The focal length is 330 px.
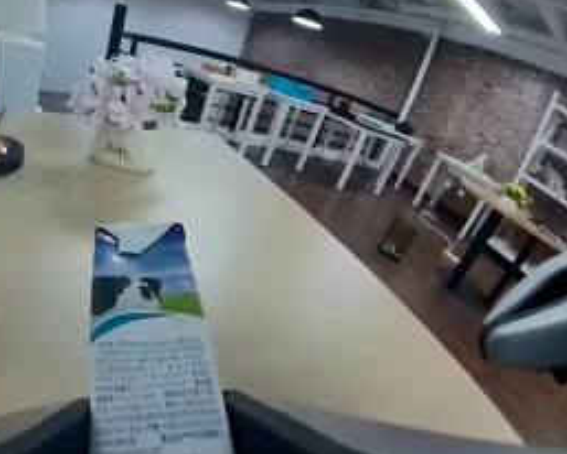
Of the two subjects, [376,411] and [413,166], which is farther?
[413,166]

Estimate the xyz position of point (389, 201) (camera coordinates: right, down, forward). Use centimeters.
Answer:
(131.1, -30.7, 433.1)

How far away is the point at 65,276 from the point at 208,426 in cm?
25.6

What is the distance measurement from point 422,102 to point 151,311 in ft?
20.147

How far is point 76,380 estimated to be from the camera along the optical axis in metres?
0.196

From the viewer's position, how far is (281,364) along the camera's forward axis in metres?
0.313

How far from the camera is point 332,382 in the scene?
0.323 metres

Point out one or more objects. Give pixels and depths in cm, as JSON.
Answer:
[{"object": "small milk carton", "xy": [153, 402], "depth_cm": 9.1}]

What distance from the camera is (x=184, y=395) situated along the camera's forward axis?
96mm

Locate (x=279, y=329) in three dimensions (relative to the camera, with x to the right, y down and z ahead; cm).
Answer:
(-0.1, 10.8, 35.4)

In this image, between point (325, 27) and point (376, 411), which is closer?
point (376, 411)

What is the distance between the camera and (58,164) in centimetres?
44.6

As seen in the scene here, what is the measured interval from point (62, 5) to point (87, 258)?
6.148m

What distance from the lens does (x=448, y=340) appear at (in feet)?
6.834

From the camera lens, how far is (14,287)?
0.227 meters

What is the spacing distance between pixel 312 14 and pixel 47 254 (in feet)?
20.530

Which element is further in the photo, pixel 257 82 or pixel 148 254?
pixel 257 82

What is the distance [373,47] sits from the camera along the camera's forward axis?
5.884 m
